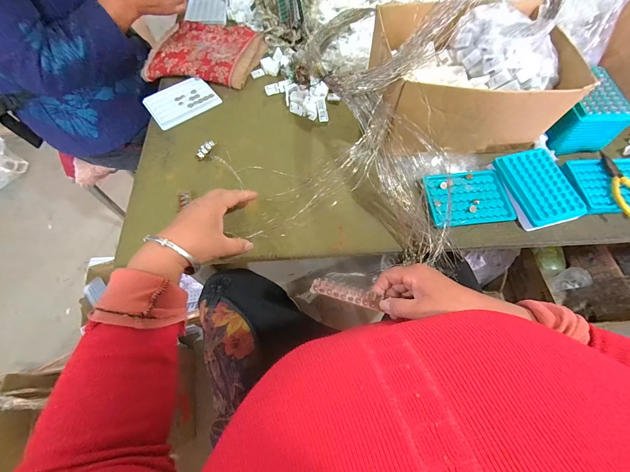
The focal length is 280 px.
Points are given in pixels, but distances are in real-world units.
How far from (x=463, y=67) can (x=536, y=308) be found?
377 mm

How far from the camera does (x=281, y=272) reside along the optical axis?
1.13 meters

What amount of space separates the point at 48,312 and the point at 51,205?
0.56 m

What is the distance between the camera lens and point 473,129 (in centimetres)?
44.9

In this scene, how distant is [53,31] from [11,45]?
0.232 ft

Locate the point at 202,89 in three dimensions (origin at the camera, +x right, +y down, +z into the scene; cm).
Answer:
(-23.3, -30.3, 58.0)

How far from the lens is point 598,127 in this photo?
0.47m

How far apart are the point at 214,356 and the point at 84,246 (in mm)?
1197

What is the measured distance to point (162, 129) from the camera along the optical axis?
0.54 m

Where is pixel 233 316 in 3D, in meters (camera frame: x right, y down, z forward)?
(-0.151, 0.148, 0.519)

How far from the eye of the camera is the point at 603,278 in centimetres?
104.5

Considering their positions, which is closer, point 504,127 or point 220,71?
point 504,127

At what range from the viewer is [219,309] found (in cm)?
53.4

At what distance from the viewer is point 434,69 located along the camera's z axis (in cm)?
46.1

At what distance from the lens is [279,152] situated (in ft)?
1.69

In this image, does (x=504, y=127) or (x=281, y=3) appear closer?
(x=504, y=127)

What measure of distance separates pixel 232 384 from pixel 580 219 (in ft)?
2.06

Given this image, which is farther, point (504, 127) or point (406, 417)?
point (504, 127)

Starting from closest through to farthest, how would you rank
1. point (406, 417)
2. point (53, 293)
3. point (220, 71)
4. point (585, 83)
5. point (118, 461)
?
1. point (406, 417)
2. point (118, 461)
3. point (585, 83)
4. point (220, 71)
5. point (53, 293)

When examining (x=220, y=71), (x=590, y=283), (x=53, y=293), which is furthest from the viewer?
(x=53, y=293)

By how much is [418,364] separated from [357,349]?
0.05 m

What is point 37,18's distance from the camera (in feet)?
1.66

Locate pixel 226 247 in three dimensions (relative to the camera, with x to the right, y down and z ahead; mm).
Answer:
(-116, 15, 370)
